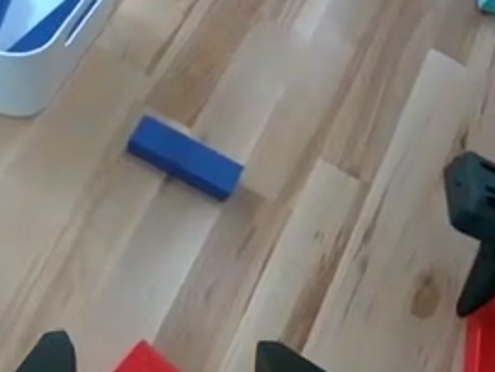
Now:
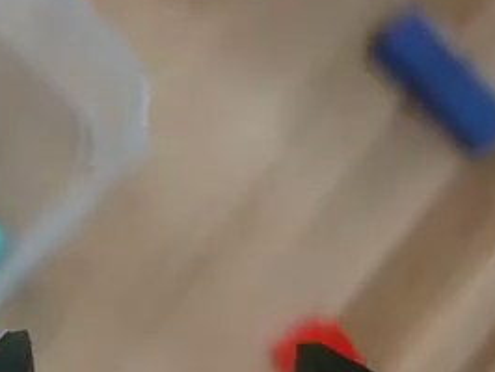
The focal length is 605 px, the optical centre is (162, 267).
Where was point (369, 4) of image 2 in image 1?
[121, 120]
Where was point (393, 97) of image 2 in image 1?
[157, 177]
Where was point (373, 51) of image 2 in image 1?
[128, 149]
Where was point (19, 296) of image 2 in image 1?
out of view
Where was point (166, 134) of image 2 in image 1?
out of view
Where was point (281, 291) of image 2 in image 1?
[105, 330]
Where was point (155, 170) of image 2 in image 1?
out of view
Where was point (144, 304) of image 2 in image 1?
out of view
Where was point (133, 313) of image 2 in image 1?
out of view
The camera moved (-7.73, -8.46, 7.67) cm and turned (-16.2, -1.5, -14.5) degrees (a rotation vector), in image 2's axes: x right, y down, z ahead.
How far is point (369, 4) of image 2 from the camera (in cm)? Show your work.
Same point in image 1: (121, 120)
Lens distortion: small
With the camera's turn undone = (121, 120) rotated by (16.2, 1.5, 14.5) degrees = (199, -83)
Parallax in x = 199 - 369 = -170 px
Pixels from centre = 199 - 162 = 37 px
Depth = (focal length * move right - pixels from centre * move ahead) / parallax = (605 * (-7.73) - 37 * 7.67) / (-170) = (-4676.65 - 283.79) / (-170) = -4960.44 / (-170) = 29.2 cm
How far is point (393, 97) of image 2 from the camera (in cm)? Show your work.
Same point in image 1: (157, 177)
Lens distortion: small
With the camera's turn undone = (157, 177) rotated by (16.2, 1.5, 14.5) degrees = (221, -5)
Parallax in x = 221 - 393 = -172 px
Pixels from centre = 221 - 162 = 59 px
Depth = (focal length * move right - pixels from centre * move ahead) / parallax = (605 * (-7.73) - 59 * 7.67) / (-172) = (-4676.65 - 452.53) / (-172) = -5129.18 / (-172) = 29.8 cm
